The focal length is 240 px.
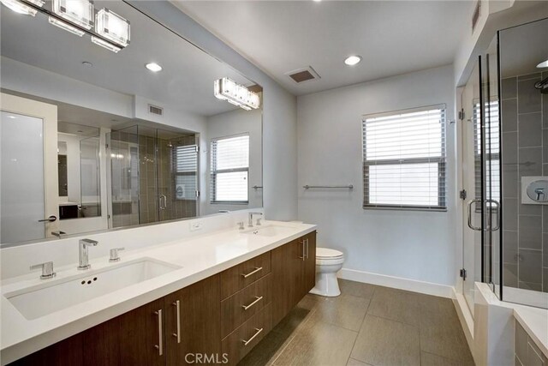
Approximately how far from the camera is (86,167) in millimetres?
1296

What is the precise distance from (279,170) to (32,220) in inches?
89.8

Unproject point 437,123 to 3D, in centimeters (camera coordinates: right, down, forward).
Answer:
(181, -65, 264)

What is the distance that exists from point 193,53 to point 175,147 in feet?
2.52

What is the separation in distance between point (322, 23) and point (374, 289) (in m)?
2.81

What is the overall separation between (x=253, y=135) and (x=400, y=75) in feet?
6.20

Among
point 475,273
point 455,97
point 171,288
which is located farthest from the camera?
point 455,97

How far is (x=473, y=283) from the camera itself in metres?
2.06

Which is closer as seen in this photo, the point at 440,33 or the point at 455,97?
the point at 440,33

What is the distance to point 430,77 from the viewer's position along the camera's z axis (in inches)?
105

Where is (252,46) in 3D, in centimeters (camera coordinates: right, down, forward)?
(-21, -129, 226)

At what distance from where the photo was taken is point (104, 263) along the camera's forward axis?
1.24 metres

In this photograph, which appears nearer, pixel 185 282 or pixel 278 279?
pixel 185 282

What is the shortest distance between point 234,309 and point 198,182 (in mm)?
1076

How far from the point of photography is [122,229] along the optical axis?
1.44 m

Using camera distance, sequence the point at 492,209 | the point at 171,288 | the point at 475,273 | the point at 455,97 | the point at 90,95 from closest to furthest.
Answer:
1. the point at 171,288
2. the point at 90,95
3. the point at 492,209
4. the point at 475,273
5. the point at 455,97

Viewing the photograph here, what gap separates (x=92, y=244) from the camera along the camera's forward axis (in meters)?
1.16

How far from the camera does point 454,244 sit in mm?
2557

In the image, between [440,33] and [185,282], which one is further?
[440,33]

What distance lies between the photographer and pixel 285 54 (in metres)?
2.38

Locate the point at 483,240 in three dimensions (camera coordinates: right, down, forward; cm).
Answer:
(165, 45, 187)

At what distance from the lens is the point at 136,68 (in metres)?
1.60

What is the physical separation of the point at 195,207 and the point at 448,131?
8.89 ft
